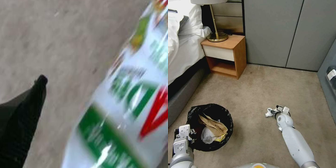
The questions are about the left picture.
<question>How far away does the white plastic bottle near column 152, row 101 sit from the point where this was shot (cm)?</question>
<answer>10.3</answer>
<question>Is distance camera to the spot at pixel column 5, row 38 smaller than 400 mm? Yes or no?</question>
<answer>Yes</answer>
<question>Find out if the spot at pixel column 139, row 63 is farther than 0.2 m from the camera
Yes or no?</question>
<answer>No</answer>
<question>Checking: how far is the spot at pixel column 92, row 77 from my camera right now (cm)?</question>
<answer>17.1</answer>
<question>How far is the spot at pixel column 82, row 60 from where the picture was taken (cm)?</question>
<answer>17.7</answer>
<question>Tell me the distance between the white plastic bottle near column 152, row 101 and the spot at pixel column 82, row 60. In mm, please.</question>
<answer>86</answer>
